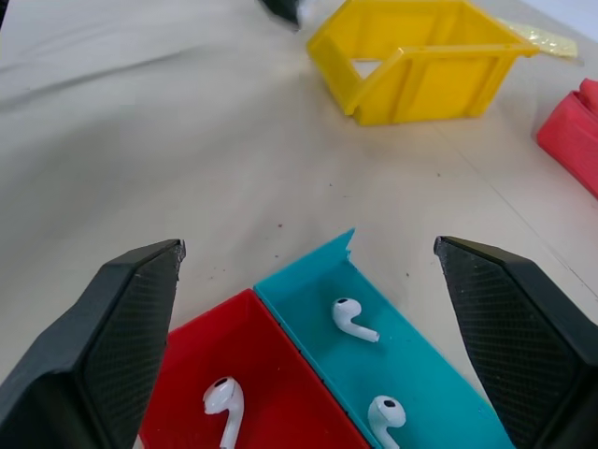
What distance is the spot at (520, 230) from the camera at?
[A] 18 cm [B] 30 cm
[B]
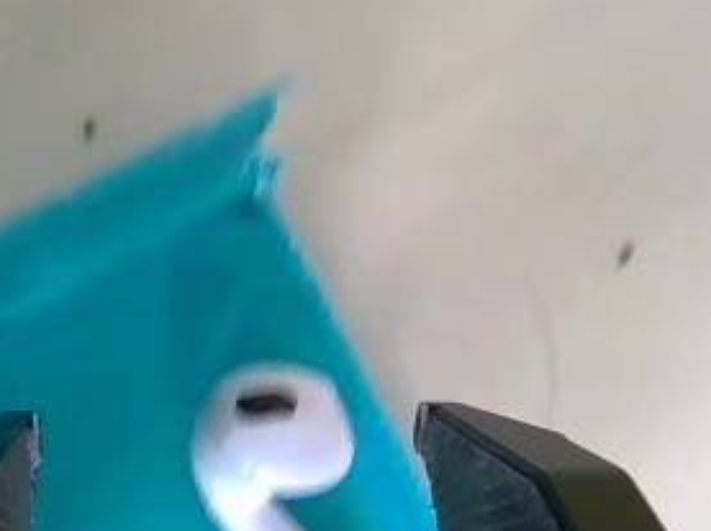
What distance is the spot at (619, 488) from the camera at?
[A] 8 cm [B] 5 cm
[A]
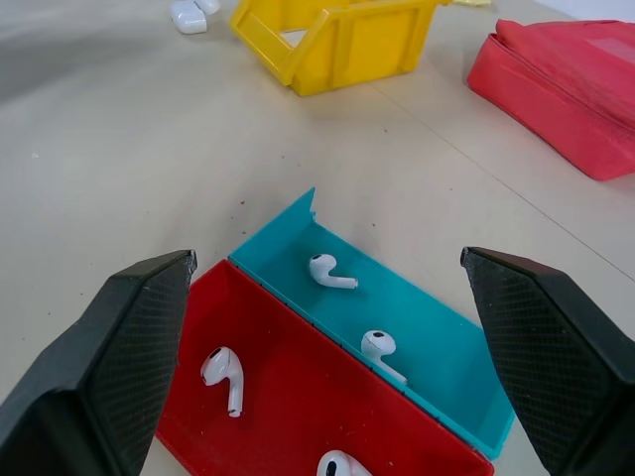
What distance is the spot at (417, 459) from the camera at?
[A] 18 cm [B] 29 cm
[A]
